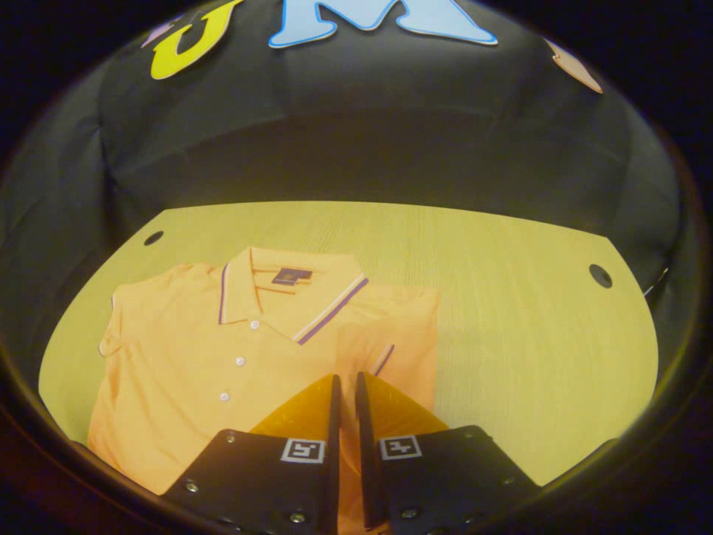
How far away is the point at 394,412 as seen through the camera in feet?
0.308

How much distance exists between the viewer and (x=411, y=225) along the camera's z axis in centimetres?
33.5

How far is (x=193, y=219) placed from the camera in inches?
16.57

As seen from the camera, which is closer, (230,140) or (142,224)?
(230,140)

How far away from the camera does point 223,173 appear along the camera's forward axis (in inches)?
16.02

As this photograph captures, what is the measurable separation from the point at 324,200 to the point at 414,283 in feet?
0.860

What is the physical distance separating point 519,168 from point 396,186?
228mm

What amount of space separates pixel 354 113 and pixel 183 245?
1.259 ft

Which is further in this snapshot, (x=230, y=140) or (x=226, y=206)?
(x=226, y=206)

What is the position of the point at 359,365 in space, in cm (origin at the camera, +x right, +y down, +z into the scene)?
(0.3, 8.7, 17.3)

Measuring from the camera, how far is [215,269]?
0.277m

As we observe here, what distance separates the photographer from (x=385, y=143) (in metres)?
0.329

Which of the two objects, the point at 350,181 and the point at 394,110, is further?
the point at 350,181

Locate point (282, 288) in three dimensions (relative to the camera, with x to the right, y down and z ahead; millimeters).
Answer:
(-77, 25, 239)

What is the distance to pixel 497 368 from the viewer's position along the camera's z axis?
15.9cm

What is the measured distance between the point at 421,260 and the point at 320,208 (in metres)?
0.212

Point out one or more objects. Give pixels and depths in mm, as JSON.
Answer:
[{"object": "sleeve", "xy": [398, 334], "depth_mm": 196}, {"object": "shirt", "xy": [216, 371], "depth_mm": 166}]

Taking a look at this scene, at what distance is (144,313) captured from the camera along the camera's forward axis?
0.706 feet
